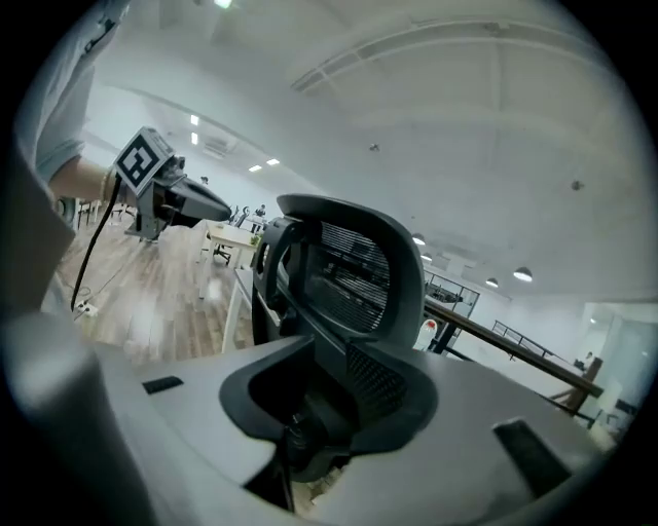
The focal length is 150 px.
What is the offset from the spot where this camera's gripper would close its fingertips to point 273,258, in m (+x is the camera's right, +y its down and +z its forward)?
(-0.060, -0.055, 0.072)

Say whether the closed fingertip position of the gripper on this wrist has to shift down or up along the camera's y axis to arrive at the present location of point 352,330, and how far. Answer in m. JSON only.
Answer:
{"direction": "down", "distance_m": 0.034}

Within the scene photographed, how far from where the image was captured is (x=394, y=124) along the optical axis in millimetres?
2015

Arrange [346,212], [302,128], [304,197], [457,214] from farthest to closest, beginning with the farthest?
[457,214], [302,128], [304,197], [346,212]

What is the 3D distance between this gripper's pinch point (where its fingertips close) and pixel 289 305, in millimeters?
107

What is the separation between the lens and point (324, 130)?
233.2cm

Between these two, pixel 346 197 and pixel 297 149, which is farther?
pixel 346 197

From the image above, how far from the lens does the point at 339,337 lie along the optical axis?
0.18m

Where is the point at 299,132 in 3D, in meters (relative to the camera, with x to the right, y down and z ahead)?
(-0.507, -2.149, 2.129)

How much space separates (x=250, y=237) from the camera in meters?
2.00

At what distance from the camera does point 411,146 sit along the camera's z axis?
2.27 m

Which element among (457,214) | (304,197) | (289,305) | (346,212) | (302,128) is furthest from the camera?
(457,214)

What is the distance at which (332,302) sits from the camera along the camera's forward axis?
20.3cm

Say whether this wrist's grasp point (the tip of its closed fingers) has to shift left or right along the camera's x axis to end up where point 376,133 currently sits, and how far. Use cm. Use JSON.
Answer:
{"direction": "right", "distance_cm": 87.7}

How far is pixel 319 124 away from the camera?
222.5 centimetres

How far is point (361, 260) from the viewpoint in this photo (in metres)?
0.17

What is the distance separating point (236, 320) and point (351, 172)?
3.34 m

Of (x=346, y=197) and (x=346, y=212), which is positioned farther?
(x=346, y=197)

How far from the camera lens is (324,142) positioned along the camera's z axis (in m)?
2.45

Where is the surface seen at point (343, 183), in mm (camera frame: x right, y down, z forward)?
(298, -1651, 3112)

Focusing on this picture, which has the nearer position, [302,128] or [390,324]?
[390,324]

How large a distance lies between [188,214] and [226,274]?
2.64 m

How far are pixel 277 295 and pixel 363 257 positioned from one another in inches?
4.84

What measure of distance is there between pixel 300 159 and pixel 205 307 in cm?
261.5

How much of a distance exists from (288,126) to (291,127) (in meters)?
0.06

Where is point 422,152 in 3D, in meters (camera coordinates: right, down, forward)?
(1.700, -1.993, 2.270)

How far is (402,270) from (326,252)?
0.09 metres
